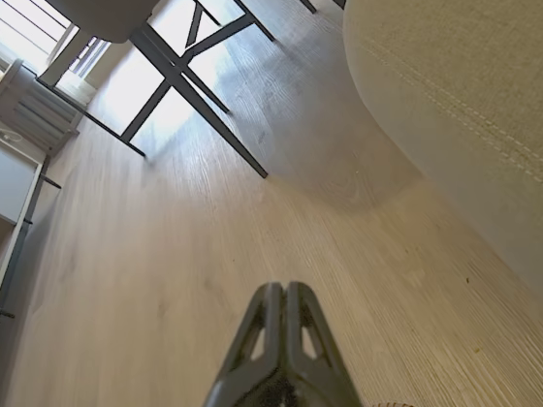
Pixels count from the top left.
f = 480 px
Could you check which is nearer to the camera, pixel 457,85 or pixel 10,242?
pixel 457,85
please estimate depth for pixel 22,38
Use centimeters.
383.8 centimetres
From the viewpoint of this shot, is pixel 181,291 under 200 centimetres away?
yes
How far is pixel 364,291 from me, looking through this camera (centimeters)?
71.3 centimetres
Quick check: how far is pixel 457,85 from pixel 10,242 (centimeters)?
238.4 centimetres
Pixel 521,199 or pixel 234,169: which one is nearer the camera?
pixel 521,199
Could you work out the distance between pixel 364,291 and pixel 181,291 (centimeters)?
56.7 centimetres
